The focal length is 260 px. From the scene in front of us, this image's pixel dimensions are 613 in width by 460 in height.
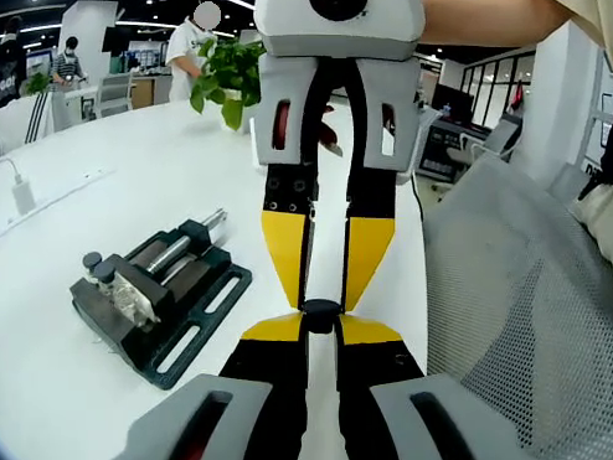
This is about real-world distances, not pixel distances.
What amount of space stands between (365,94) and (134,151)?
0.608 metres

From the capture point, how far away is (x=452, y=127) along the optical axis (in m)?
2.688

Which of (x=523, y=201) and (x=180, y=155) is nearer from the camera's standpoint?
(x=523, y=201)

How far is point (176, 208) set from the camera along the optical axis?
1.149ft

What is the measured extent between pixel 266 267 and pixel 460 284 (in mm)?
220

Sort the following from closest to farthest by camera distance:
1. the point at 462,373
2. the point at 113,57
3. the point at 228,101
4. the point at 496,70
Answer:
the point at 462,373
the point at 228,101
the point at 113,57
the point at 496,70

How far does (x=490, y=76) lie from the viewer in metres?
3.870

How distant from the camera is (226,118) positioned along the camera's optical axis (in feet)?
2.176

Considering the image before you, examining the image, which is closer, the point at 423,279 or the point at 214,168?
the point at 423,279

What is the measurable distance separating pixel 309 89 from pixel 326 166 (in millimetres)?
476

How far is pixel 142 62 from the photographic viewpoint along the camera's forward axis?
3.790m

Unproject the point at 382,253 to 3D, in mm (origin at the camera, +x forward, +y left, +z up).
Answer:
(115, -34, -11)

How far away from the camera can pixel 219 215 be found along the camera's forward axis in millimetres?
289

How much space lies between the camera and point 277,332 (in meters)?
0.094

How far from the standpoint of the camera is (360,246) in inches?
4.56

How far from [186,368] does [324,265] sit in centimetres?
18.7

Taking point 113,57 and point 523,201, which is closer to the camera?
point 523,201

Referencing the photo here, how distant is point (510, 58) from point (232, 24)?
5.902 m

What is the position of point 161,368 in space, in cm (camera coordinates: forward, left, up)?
(16.0, 11.1, -11.0)

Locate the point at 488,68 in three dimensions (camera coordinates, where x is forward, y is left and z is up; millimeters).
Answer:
(3959, -4047, 3471)

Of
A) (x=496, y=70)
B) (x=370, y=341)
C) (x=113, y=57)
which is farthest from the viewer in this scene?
(x=496, y=70)

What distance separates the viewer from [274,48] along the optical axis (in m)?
0.108
